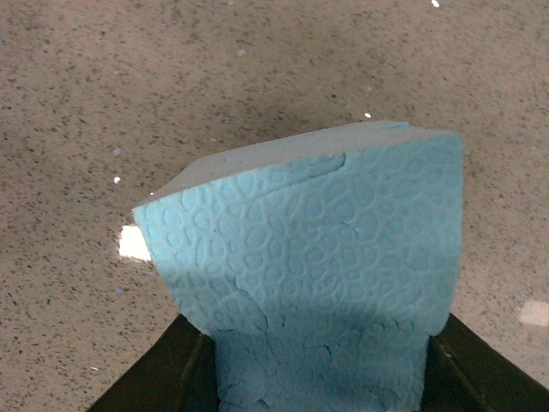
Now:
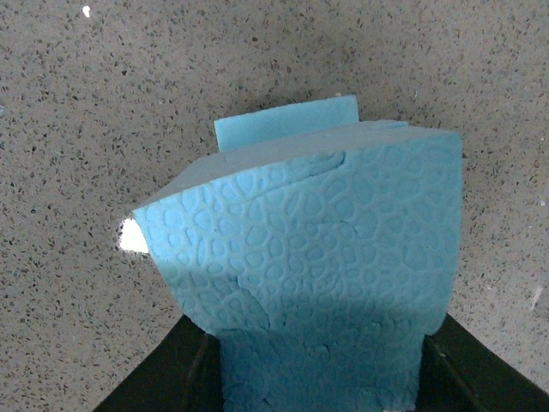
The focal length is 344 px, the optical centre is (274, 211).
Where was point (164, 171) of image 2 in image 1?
hidden
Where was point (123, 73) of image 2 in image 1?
[225, 123]
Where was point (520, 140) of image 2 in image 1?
[548, 183]
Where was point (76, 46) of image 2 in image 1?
[187, 100]
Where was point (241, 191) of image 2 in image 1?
moved
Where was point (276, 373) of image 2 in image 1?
moved
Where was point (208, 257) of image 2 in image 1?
moved
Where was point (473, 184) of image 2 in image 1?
[508, 220]
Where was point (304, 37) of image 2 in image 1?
[375, 95]
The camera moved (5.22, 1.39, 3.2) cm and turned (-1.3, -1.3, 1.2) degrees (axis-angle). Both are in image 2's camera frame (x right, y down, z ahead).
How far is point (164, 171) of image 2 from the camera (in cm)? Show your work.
In image 1: hidden, so can't triangulate
Depth ≈ 18.7 cm
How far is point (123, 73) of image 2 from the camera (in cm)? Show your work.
In image 1: (225, 123)
Lens distortion: small
With the camera's turn undone = (225, 123) rotated by (1.3, 1.3, -1.2) degrees = (231, 116)
Shift in x = 231 − 123 = 108 px
Pixels from centre = 231 − 274 = -43 px
Depth = (focal length × move right − pixels from centre × move ahead) / shift = (344 × 5.22 − (-43) × 3.2) / 108 = (1795.68 − (-137.6)) / 108 = 1933.28 / 108 = 17.9 cm
